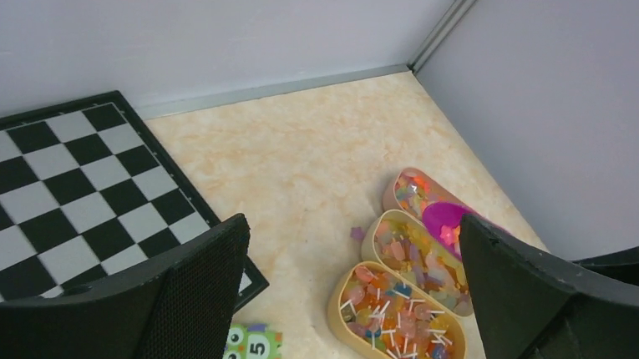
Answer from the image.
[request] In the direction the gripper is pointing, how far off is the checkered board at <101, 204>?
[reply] 14.2 centimetres
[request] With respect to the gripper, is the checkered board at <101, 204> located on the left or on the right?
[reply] Left
